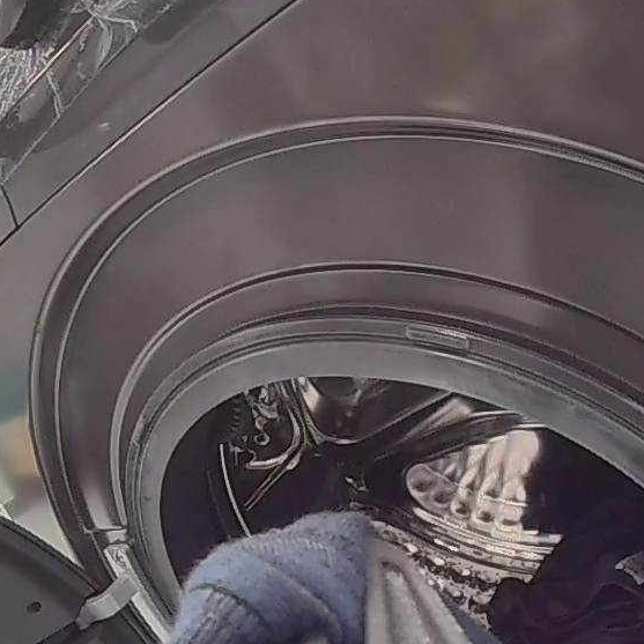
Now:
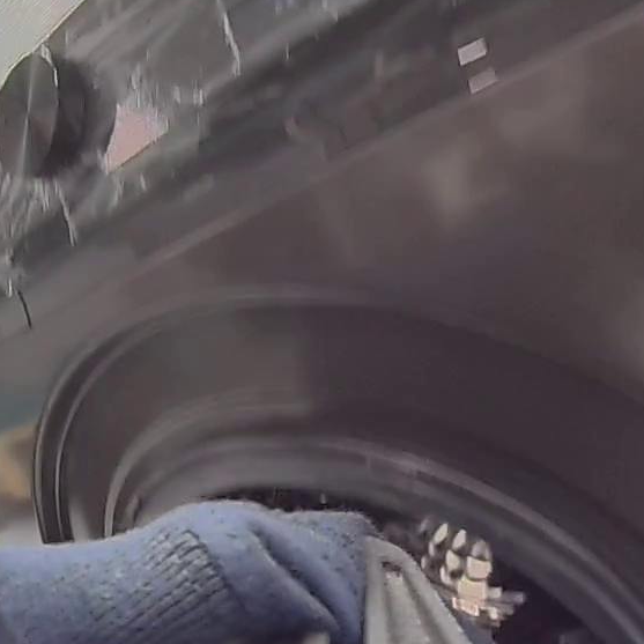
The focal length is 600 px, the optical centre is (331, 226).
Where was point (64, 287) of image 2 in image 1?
[52, 169]
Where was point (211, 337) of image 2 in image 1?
[215, 200]
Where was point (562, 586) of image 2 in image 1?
[642, 468]
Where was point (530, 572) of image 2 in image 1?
[604, 454]
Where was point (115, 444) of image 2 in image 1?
[115, 353]
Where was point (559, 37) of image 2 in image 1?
out of view
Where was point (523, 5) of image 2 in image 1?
out of view
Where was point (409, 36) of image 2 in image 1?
out of view
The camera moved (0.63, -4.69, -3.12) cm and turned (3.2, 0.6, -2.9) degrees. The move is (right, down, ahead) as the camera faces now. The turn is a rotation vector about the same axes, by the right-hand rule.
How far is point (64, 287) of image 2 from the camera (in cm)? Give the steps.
Same point in image 1: (52, 169)
Lens distortion: too large to triangulate
Depth ≈ 27.9 cm
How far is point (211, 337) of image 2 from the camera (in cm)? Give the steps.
Same point in image 1: (215, 200)
Lens distortion: small
Without the rotation = (215, 200) rotated by (-3.2, -0.6, 2.9) degrees = (209, 227)
Parallax in y = 227 - 337 = -110 px
Pixels from centre = 227 - 226 = 1 px
Depth = (focal length * move down - pixels from centre * move ahead) / parallax = (600 * (-4.69) - 1 * (-3.12)) / (-110) = (-2814 - (-3.12)) / (-110) = -2810.88 / (-110) = 25.6 cm
